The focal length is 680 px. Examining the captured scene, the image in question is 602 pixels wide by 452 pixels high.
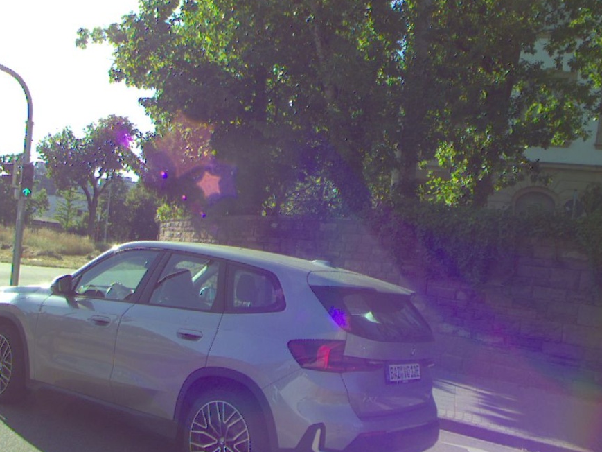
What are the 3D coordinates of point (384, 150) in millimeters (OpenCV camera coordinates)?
(1429, -1258, 12249)

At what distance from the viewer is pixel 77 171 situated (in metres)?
54.2

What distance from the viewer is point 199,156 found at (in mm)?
17526

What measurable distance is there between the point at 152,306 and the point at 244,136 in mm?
12857

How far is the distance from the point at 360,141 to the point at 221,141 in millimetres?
3651

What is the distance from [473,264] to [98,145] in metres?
47.5

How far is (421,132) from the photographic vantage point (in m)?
12.3

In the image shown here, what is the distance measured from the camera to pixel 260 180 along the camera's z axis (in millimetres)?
18055

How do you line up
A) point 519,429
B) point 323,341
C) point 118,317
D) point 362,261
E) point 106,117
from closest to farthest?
1. point 323,341
2. point 118,317
3. point 519,429
4. point 362,261
5. point 106,117

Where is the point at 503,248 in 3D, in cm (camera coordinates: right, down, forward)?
(316, 35, 1106)

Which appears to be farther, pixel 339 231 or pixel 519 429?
pixel 339 231

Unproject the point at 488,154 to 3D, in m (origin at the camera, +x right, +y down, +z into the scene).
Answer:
(4.35, -1.59, 16.66)

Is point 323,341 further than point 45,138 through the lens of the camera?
No

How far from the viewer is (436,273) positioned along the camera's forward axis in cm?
1183

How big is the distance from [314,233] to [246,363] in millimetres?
9801

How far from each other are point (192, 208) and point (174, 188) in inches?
34.3

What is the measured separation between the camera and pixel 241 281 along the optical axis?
470 cm

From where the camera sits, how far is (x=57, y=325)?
548 centimetres

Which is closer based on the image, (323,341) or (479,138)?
(323,341)

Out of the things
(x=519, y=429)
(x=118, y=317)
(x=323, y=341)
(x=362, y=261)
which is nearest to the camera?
(x=323, y=341)

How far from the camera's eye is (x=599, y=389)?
10041mm

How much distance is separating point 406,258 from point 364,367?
823 centimetres

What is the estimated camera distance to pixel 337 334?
421cm
